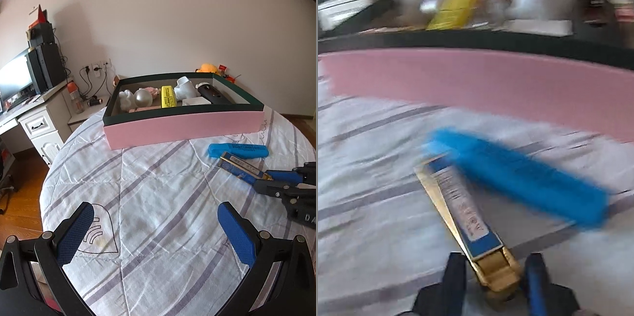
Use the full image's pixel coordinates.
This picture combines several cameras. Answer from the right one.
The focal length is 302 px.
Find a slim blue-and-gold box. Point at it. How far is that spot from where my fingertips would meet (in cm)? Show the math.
Where the fingertips would meet: pixel (495, 270), depth ≈ 12.9 cm
Slim blue-and-gold box: pixel (470, 229), depth ≈ 11.6 cm
Ahead = object depth − fingertip depth = 11.6 − 12.9 = -1.3 cm
Right of the fingertips ≈ -1.0 cm
Down from the fingertips ≈ -2.0 cm
Distance = √(ahead² + right² + down²) = √((-1.3)² + (-1.0)² + (-2.0)²) = 2.6 cm
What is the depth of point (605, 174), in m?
0.152
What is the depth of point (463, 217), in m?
0.119
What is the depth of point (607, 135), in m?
0.169
